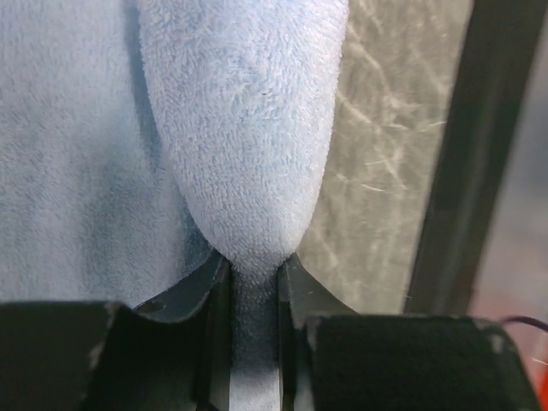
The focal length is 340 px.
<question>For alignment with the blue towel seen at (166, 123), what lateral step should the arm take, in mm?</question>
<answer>30 mm left</answer>
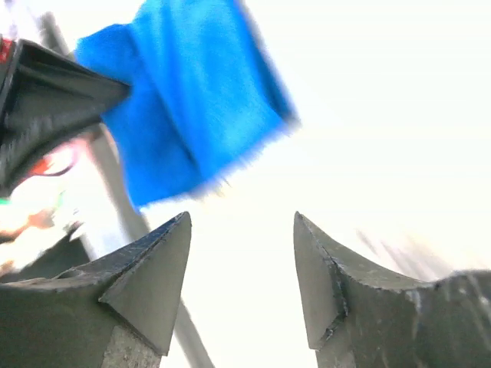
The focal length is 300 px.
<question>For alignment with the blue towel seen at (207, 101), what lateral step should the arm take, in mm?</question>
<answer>25 mm left</answer>
